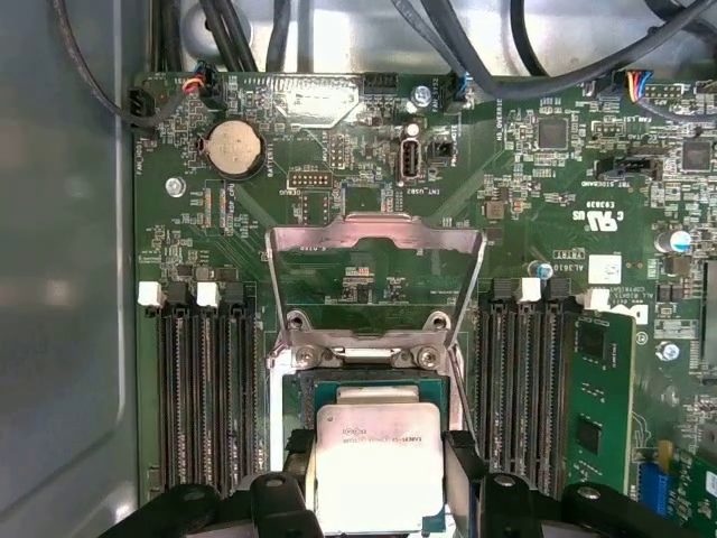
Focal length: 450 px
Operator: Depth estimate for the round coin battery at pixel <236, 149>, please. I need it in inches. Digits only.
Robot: 6.5
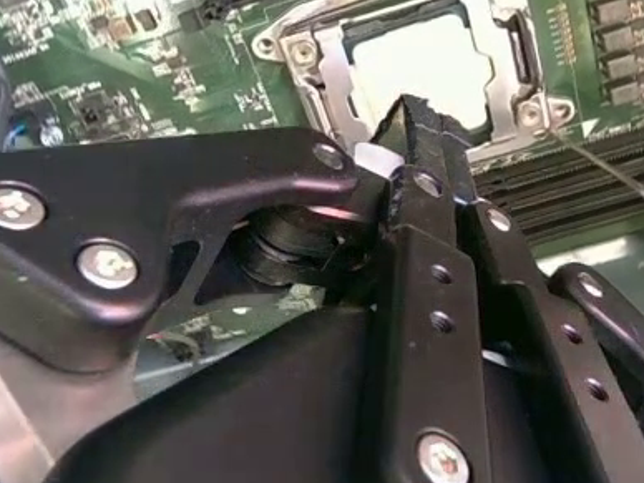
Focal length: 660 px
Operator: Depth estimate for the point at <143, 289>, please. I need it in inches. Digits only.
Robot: 2.8
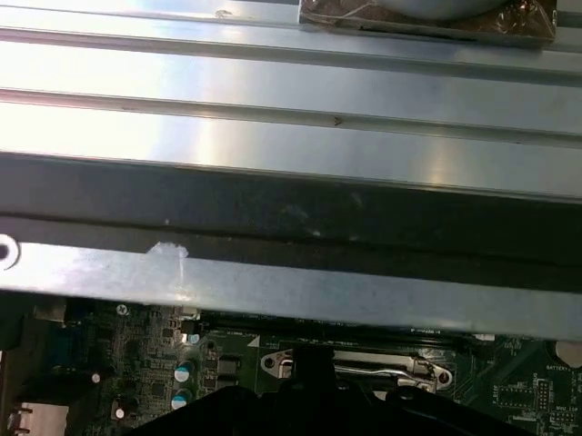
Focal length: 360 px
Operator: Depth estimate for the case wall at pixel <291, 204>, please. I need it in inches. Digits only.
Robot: 1.9
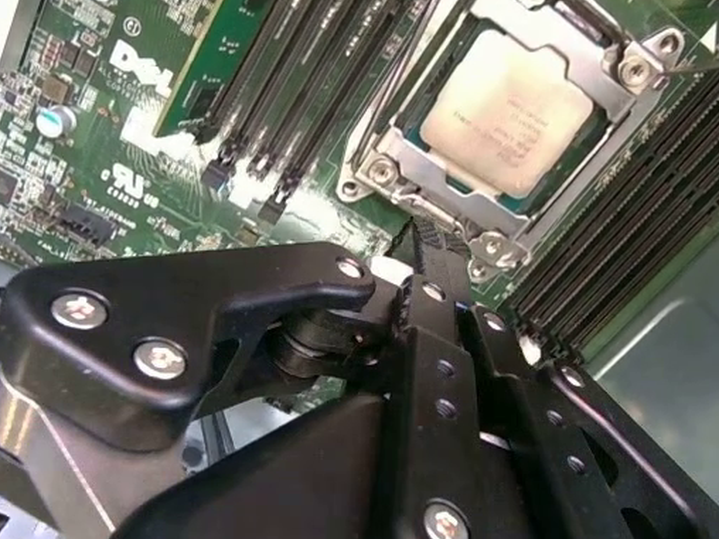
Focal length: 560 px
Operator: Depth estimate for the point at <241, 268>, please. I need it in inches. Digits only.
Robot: 3.8
